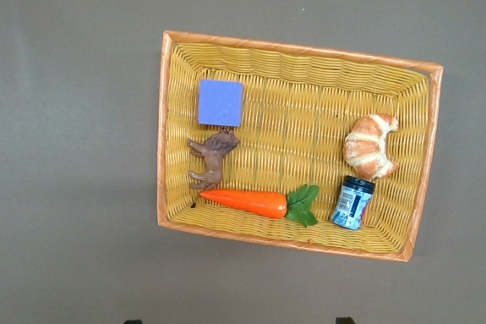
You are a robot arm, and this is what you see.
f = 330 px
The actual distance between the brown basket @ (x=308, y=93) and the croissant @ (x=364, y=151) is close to 13 cm.
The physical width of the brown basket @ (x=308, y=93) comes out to 39 cm.
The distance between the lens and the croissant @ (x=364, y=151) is 48 cm.
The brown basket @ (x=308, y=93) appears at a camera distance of 52 cm.
